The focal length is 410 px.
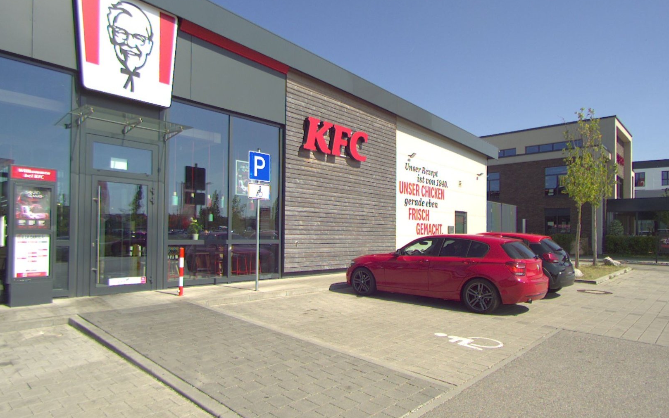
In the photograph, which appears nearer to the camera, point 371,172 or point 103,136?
point 103,136

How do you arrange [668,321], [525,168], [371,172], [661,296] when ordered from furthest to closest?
1. [525,168]
2. [371,172]
3. [661,296]
4. [668,321]

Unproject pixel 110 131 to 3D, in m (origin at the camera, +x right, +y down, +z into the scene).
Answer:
(-4.46, -1.49, 8.00)

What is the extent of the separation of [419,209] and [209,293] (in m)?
10.9

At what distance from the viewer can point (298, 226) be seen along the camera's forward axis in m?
11.6

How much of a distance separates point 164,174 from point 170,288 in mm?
2393

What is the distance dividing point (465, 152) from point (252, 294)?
1489 centimetres

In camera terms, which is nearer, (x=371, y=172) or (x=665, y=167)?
(x=371, y=172)

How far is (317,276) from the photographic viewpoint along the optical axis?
1100 cm

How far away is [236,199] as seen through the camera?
4738 cm

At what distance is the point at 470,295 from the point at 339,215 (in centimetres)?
597

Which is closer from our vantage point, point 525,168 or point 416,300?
point 416,300

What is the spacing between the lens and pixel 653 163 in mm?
78796

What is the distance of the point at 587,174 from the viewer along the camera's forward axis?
17503 millimetres

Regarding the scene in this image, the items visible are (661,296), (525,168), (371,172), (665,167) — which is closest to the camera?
(661,296)

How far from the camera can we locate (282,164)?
36.9 feet

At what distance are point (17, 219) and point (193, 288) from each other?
326cm

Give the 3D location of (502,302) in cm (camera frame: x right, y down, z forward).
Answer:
(336, 180, 822)

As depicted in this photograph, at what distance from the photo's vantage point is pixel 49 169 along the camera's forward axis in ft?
22.4

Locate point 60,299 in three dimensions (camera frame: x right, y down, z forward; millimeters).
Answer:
(-4801, 1519, 6905)

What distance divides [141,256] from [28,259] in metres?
2.03

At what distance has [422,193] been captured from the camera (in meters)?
17.0

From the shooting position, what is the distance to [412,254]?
8.50 m
